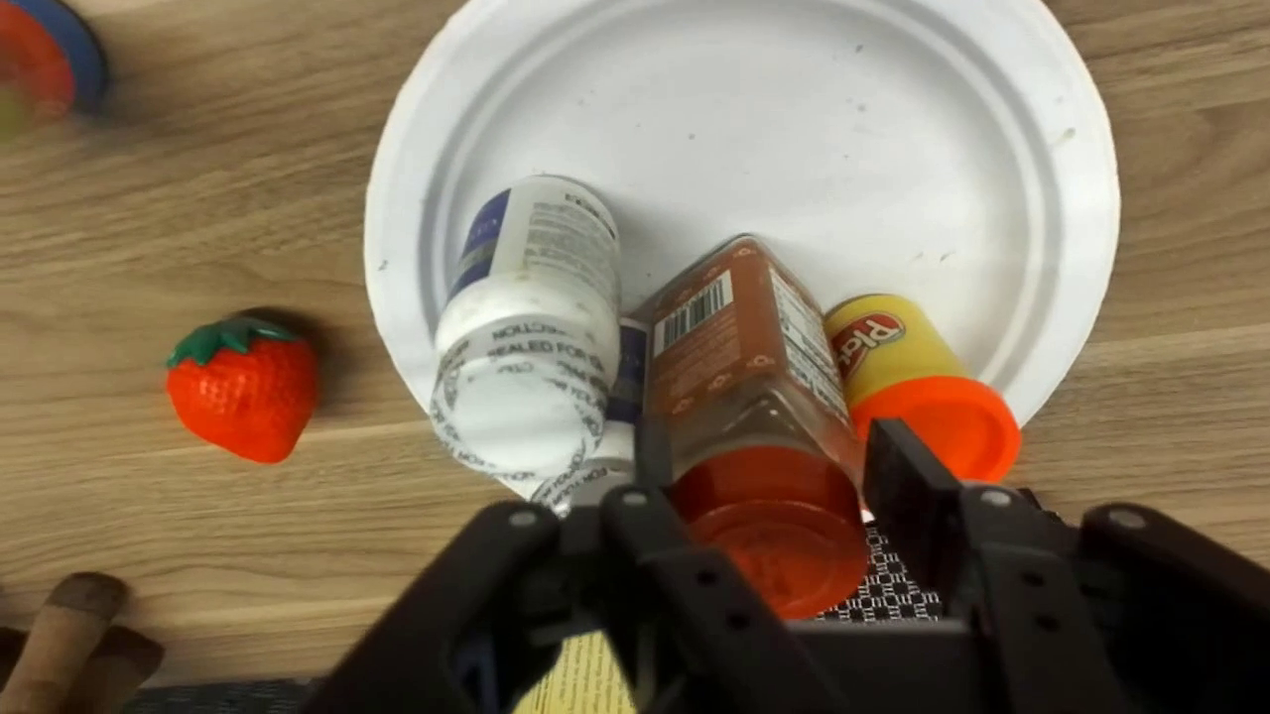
**If the gripper drifted off the red-orange strawberry-shaped toy at (240,365) and ended up over the white bottle at (527,328), which way did it drift, left or right?**
right

**Poking the red-capped spice bottle at (742,373) so it drifts toward the white bottle at (527,328): right or left side, as the camera sees it?**
right

**Poking the red-orange strawberry-shaped toy at (240,365) so it drifts toward the red-capped spice bottle at (742,373): right or left side, as the camera sees it?**
left

